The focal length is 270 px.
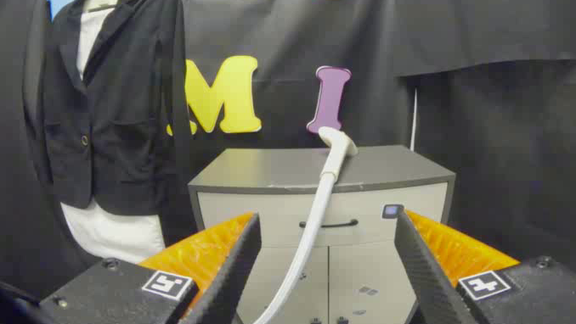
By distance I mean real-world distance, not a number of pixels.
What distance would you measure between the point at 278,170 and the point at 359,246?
249mm

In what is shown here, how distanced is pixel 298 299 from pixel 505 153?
0.645 metres

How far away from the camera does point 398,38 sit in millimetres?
869

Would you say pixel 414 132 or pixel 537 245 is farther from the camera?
pixel 414 132

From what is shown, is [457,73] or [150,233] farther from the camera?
[457,73]

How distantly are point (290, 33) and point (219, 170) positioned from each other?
2.159ft

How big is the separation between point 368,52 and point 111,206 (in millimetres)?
1026

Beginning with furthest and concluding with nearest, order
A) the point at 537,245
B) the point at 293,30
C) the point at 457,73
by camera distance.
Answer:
the point at 293,30
the point at 457,73
the point at 537,245

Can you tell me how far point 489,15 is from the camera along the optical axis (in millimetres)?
395

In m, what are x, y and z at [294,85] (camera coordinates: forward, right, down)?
(0.970, 0.019, -0.321)

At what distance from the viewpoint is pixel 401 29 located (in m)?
0.832

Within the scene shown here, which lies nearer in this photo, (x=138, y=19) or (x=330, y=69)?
(x=138, y=19)

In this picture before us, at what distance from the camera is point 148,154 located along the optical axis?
55.5 cm

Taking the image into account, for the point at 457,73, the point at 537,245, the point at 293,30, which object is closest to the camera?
the point at 537,245

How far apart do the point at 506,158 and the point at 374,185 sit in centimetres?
37.0

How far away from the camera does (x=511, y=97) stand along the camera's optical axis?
1.515ft

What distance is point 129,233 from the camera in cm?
56.8

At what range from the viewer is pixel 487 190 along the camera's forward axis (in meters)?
0.592

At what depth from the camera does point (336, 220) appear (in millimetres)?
507

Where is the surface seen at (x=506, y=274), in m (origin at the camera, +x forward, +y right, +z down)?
(0.065, 0.071, 0.052)

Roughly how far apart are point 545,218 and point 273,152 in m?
0.719

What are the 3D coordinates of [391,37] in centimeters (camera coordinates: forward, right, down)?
(87.9, 38.4, -53.3)

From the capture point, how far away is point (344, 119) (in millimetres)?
1026
